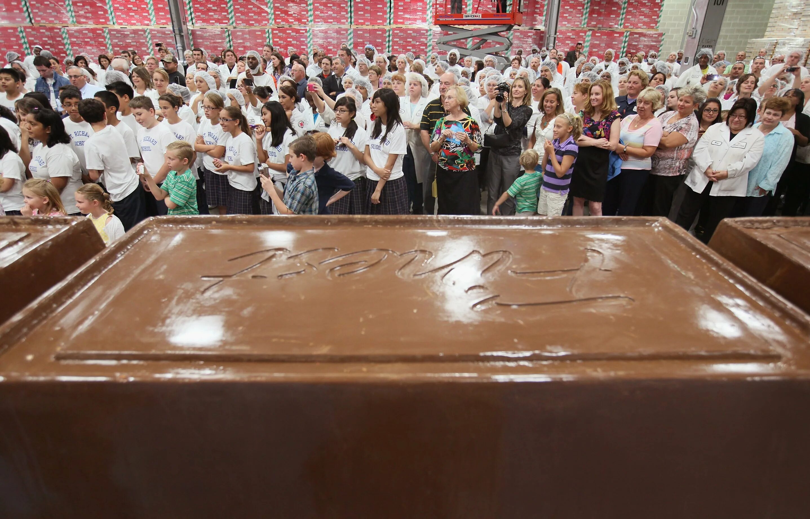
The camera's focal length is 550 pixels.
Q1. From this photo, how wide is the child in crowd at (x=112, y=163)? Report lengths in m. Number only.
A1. 0.373

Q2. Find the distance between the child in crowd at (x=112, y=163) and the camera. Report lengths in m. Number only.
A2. 4.811

